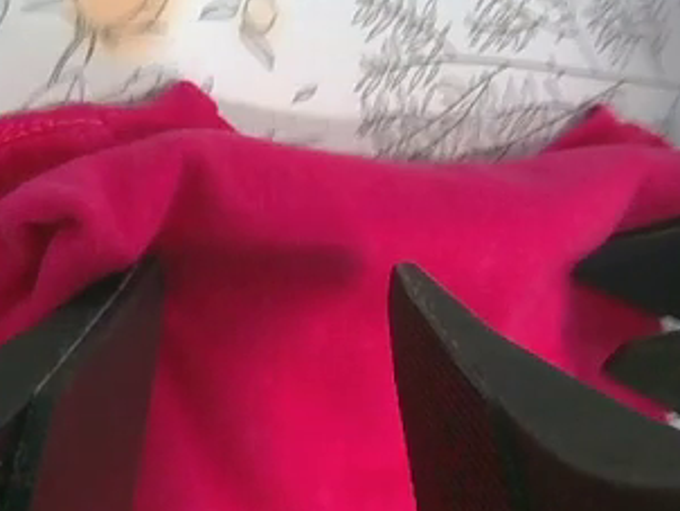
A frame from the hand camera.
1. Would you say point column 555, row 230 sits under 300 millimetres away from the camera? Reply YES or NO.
YES
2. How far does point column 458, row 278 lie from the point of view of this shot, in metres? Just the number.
0.188
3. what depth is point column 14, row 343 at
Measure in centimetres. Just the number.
10.1
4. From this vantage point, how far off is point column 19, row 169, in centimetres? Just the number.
13.0
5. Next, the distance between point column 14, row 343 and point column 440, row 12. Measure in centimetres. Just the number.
13.1
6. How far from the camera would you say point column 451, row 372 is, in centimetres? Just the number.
9.7
